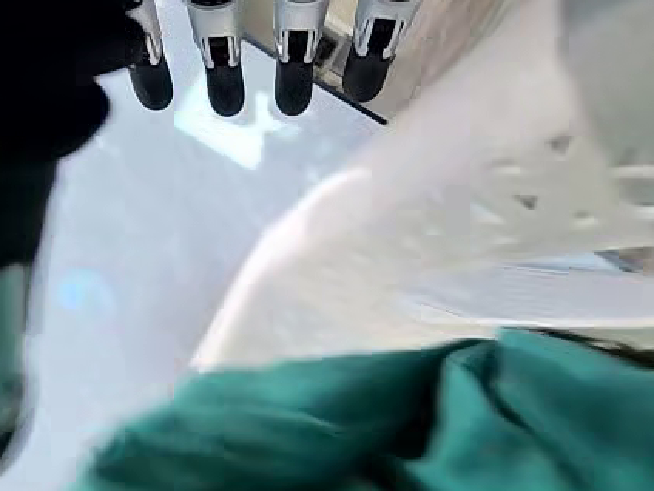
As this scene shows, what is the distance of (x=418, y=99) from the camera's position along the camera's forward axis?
0.249 feet

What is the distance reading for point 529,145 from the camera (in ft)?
0.213

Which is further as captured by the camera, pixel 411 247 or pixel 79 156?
pixel 79 156

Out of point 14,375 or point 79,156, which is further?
point 79,156

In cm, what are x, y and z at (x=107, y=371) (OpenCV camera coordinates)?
(-20.2, 11.6, 42.7)

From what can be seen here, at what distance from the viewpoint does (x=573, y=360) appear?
0.121 meters

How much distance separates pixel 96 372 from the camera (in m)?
0.425

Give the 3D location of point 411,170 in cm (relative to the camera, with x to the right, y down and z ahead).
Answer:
(1.2, -1.1, 7.5)

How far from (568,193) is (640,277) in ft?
0.150

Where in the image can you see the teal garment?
[472, 473]

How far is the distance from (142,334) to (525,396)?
1.261 feet

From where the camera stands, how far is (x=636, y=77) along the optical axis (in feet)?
0.191

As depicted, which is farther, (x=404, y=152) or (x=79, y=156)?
(x=79, y=156)

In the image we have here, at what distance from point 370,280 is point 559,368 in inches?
2.09

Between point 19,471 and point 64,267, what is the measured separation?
0.615 ft

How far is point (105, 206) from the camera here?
432 mm

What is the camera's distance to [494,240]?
3.18 inches

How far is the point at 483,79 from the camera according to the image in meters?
0.067
